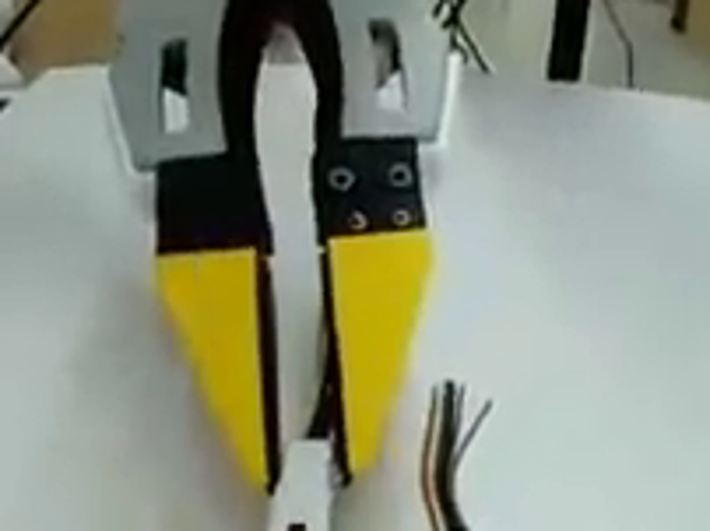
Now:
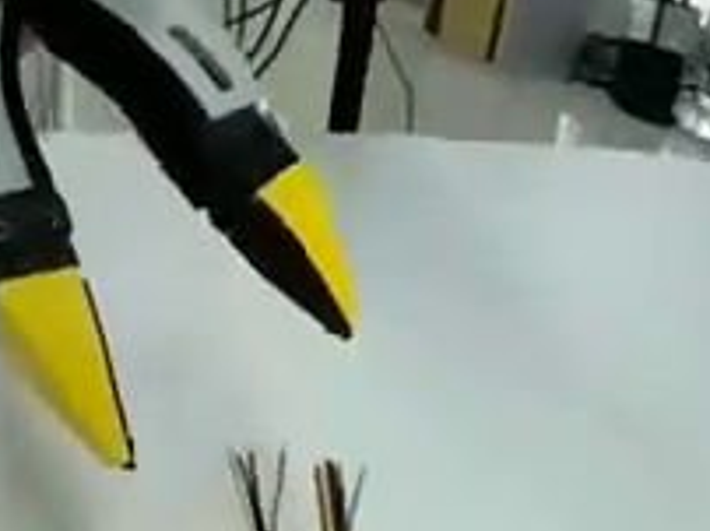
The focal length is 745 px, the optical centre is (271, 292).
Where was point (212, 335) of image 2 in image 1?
hidden
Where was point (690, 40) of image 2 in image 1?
out of view
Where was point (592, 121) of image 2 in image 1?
out of view
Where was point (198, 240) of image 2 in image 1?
hidden
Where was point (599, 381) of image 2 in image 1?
out of view
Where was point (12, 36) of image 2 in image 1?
moved
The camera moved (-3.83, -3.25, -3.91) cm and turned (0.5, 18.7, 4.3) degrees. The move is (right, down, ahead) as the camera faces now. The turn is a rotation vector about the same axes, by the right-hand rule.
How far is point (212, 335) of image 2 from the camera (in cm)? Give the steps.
Same point in image 1: hidden, so can't triangulate
Estimated depth ≈ 34.2 cm
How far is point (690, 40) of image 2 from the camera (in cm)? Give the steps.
Same point in image 1: out of view, so can't triangulate
Estimated depth ≈ 445.3 cm
